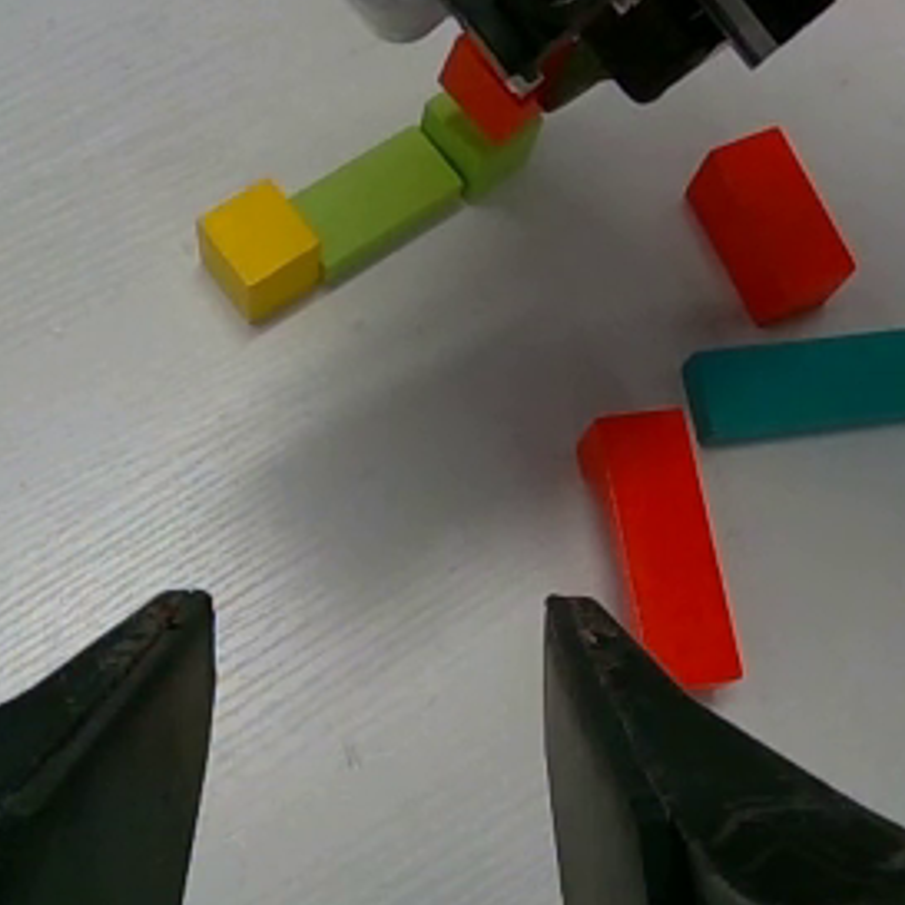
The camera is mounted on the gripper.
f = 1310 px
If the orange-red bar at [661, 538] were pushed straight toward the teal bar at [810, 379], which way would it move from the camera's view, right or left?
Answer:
right
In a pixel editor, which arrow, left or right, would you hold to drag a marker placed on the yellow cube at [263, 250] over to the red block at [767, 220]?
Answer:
right
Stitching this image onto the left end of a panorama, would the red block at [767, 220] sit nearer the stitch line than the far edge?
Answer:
yes
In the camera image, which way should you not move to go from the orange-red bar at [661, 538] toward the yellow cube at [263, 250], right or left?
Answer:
right
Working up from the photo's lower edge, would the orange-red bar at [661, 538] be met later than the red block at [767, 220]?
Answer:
no
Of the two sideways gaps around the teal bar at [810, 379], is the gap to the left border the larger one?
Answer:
yes
